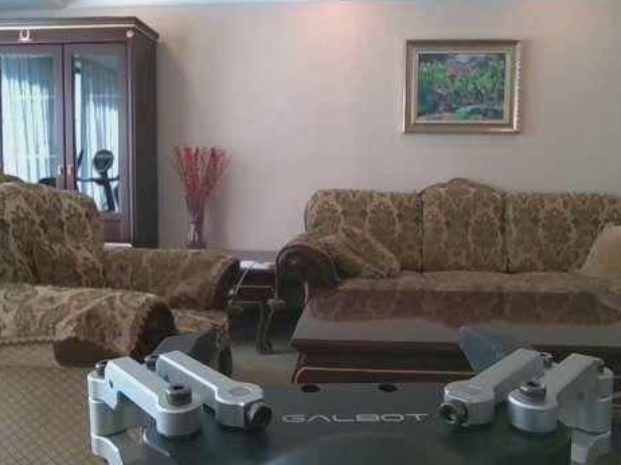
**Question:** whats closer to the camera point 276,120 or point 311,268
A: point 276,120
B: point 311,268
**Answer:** B

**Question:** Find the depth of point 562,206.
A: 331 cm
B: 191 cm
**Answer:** A

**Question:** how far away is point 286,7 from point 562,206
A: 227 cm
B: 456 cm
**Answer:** A

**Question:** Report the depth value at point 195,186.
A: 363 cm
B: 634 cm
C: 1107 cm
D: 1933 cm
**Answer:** A

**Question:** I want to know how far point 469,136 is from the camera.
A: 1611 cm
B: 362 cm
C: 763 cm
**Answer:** B

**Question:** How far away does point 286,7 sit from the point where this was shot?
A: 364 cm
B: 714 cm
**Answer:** A

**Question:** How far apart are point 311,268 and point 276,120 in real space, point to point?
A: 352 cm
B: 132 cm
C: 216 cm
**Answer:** B

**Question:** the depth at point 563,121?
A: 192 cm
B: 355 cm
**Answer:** B

